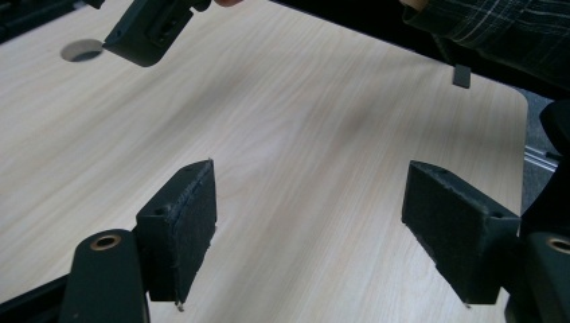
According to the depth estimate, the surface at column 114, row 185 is 258 mm from the camera.
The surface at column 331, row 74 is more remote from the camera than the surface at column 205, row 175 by 283 mm.
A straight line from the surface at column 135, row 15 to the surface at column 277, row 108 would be 203 mm long.
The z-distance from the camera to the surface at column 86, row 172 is 263 mm.
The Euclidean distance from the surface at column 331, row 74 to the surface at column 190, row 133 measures 191 mm.
